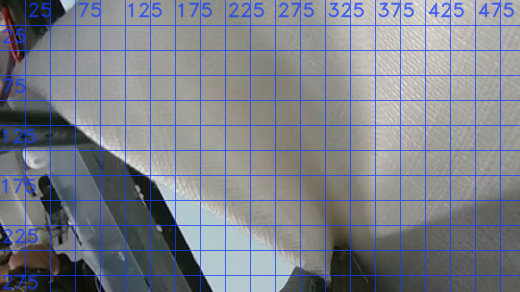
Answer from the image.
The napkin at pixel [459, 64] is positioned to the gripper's right.
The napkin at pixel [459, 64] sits 89 millimeters from the camera.
